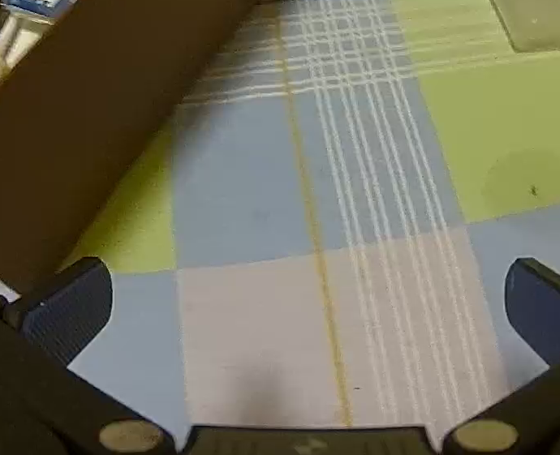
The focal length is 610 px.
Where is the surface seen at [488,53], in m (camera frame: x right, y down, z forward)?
(0.129, -0.104, 0.345)

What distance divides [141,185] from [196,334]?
0.089m

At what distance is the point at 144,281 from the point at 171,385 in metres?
0.055

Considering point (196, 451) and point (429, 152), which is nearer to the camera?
point (196, 451)

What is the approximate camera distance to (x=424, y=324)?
27.8 centimetres

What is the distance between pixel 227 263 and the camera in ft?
0.975

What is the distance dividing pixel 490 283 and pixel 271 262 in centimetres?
10.8

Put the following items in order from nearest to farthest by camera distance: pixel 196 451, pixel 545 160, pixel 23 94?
1. pixel 196 451
2. pixel 23 94
3. pixel 545 160

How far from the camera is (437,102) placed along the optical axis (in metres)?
0.333

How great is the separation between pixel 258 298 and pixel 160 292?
0.048 m

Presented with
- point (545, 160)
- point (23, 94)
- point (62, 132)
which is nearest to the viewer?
point (23, 94)

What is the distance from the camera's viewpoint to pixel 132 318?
0.286 meters

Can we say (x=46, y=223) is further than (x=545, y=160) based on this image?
No

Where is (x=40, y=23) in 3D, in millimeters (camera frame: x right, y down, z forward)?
(-163, -131, 368)

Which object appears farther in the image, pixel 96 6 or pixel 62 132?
pixel 62 132

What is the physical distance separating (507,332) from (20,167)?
229mm

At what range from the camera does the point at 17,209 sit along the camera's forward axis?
0.246 meters

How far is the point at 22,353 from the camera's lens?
0.264ft

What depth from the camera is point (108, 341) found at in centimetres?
28.0

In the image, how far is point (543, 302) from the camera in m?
0.116

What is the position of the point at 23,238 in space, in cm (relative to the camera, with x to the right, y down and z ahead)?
(-11.6, 0.9, 25.9)

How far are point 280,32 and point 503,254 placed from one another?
0.617ft

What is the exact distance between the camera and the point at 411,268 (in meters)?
0.291
